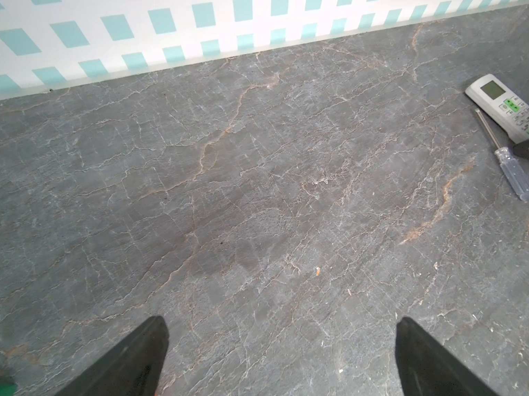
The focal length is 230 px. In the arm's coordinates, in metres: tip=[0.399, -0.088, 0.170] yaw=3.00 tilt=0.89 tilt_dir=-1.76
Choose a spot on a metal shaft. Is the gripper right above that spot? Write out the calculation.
Metal shaft: at (489, 132)
Going straight down, the gripper lands at: (266, 320)
Gap right in the picture ~ 0.335 m
Gap up in the picture ~ 0.236 m
Picture right, in the arm's axes = (cos(yaw), sin(yaw)) = (cos(3.00), sin(3.00)) = (-0.990, 0.141)
Picture up, in the arm's axes = (-sin(yaw), cos(yaw)) = (-0.141, -0.990)
Move = gap right * picture right + gap up * picture up = 0.335 * (-0.990, 0.141) + 0.236 * (-0.141, -0.990) = (-0.365, -0.186) m
Target = tip + move = (0.399, -0.088) + (-0.365, -0.186) = (0.034, -0.274) m
Length of the move = sqrt((-0.365)**2 + (-0.186)**2) = 0.410 m
Lined up (within 0.02 m)? 0.410 >= 0.02, so no
